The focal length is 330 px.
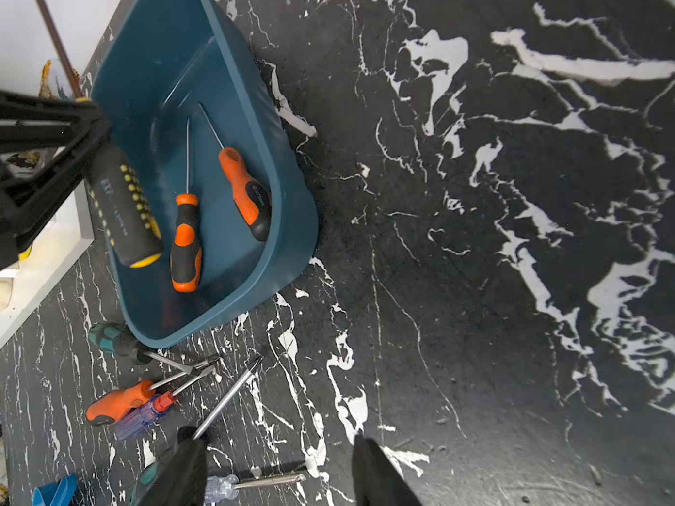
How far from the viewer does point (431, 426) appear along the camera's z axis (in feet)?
0.616

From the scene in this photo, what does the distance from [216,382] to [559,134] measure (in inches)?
10.70

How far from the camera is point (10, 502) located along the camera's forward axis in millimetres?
458

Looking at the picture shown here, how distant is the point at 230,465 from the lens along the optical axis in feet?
0.815

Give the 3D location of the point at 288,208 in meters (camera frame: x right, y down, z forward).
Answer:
(-0.027, -0.022, 0.173)

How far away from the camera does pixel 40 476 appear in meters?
0.408

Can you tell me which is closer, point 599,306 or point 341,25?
point 599,306

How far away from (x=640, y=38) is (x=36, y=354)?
70.6 cm

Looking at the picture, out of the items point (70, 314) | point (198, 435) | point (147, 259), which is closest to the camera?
point (147, 259)

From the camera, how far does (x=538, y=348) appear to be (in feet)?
0.563

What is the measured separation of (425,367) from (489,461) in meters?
0.049

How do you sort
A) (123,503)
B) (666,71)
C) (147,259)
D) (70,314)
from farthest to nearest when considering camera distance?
(70,314) → (123,503) → (147,259) → (666,71)

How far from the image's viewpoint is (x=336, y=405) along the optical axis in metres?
0.213

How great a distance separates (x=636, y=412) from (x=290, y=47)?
279 mm

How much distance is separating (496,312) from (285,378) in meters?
0.140

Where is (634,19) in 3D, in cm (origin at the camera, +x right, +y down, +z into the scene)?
(12.3, -9.2, 17.0)

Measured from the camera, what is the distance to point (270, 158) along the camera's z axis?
0.168 metres

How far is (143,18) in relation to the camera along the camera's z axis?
26.5 centimetres

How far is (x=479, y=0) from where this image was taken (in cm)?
19.7

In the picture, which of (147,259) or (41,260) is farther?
(41,260)

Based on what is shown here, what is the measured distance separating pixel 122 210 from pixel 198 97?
15.5cm

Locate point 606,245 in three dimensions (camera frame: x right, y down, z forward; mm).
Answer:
(114, -2, 166)

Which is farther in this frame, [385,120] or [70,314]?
[70,314]
